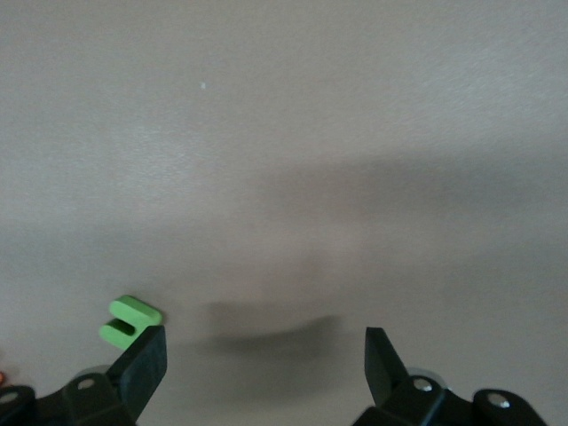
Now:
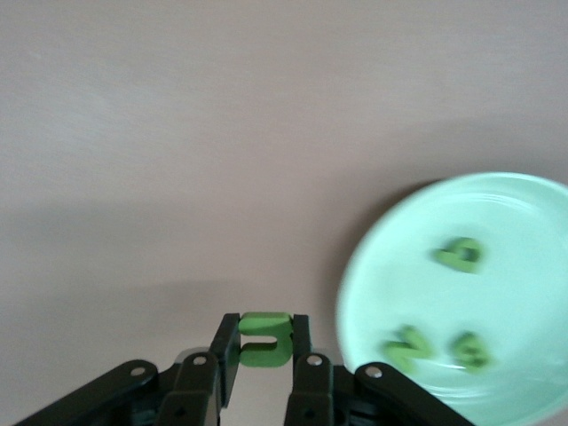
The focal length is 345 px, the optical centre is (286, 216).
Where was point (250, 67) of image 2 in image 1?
[526, 74]
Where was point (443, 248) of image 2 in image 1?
out of view
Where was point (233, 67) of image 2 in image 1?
[500, 78]
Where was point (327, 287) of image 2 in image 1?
out of view
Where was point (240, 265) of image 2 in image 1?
[501, 368]
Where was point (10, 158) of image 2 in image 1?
[163, 236]
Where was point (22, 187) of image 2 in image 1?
[179, 276]
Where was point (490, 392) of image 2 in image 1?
out of view
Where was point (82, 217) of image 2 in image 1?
[264, 314]
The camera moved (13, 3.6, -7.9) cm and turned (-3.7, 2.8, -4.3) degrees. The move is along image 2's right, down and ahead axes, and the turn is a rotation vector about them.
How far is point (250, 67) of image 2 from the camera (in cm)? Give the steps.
Match in image 1: (526, 74)
Lens distortion: small
Without the rotation = (526, 74) rotated by (3.7, -2.8, 4.3) degrees = (518, 70)
Disparity in x = 518 - 250 = 268 px
Pixels from centre = 518 - 286 = 232 px
Depth = (focal length * move right - pixels from centre * move ahead) / disparity = (345 * 13 - 232 * (-7.9)) / 268 = (4485 - (-1832.8)) / 268 = 6317.8 / 268 = 23.6 cm
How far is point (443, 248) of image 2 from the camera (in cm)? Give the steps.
Match in image 1: out of view, so can't triangulate
Depth by eye ≈ 25.4 cm
